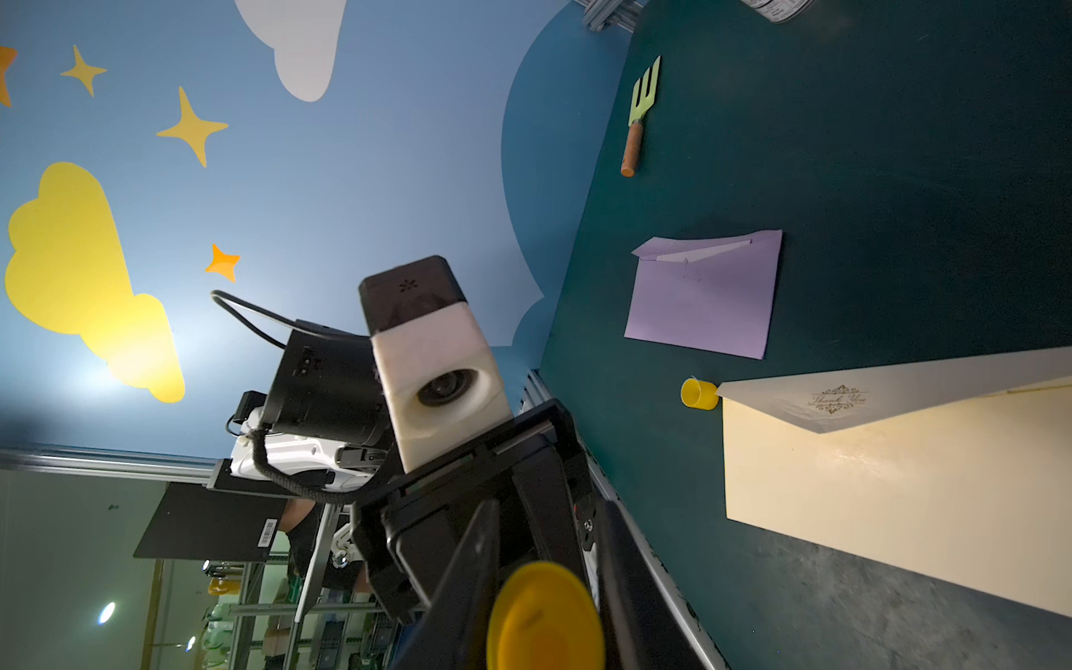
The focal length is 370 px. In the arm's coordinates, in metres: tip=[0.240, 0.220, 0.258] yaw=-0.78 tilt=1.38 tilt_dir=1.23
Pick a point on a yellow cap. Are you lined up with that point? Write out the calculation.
Yellow cap: at (545, 631)
Going straight down, the gripper lands at: (1038, 569)
Offset right in the picture ≈ 0.017 m (measured parallel to the ground, though from here the point appears left of the landing spot)
Offset up in the picture ≈ -0.018 m
Picture right, in the arm's axes = (cos(yaw), sin(yaw)) = (cos(-0.78), sin(-0.78)) = (0.711, -0.703)
Picture up, in the arm's axes = (-sin(yaw), cos(yaw)) = (0.703, 0.711)
Move = offset right * picture right + offset up * picture up = 0.017 * (0.711, -0.703) + (-0.018) * (0.703, 0.711) = (-0.001, -0.025) m
Goal = tip + move = (0.240, 0.220) + (-0.001, -0.025) = (0.239, 0.195) m
Length of the move = sqrt((-0.001)^2 + (-0.025)^2) = 0.025 m
Lined up (within 0.02 m)? 0.025 >= 0.02, so no
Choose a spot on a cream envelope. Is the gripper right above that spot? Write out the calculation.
Cream envelope: at (910, 466)
Going straight down, the gripper lands at: (1038, 569)
Offset right in the picture ≈ -0.026 m
Offset up in the picture ≈ 0.049 m
Picture right, in the arm's axes = (cos(yaw), sin(yaw)) = (cos(-0.78), sin(-0.78)) = (0.711, -0.703)
Picture up, in the arm's axes = (-sin(yaw), cos(yaw)) = (0.703, 0.711)
Move = offset right * picture right + offset up * picture up = -0.026 * (0.711, -0.703) + 0.049 * (0.703, 0.711) = (0.016, 0.053) m
Goal = tip + move = (0.240, 0.220) + (0.016, 0.053) = (0.256, 0.273) m
Length of the move = sqrt(0.016^2 + 0.053^2) = 0.055 m
Lined up (within 0.02 m)? 0.055 >= 0.02, so no
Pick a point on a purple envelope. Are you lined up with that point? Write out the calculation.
Purple envelope: at (705, 282)
Going straight down, the gripper lands at: (1038, 569)
Offset right in the picture ≈ -0.115 m
Offset up in the picture ≈ 0.251 m
Picture right, in the arm's axes = (cos(yaw), sin(yaw)) = (cos(-0.78), sin(-0.78)) = (0.711, -0.703)
Picture up, in the arm's axes = (-sin(yaw), cos(yaw)) = (0.703, 0.711)
Move = offset right * picture right + offset up * picture up = -0.115 * (0.711, -0.703) + 0.251 * (0.703, 0.711) = (0.095, 0.259) m
Goal = tip + move = (0.240, 0.220) + (0.095, 0.259) = (0.335, 0.479) m
Length of the move = sqrt(0.095^2 + 0.259^2) = 0.276 m
Lined up (within 0.02 m)? 0.276 >= 0.02, so no
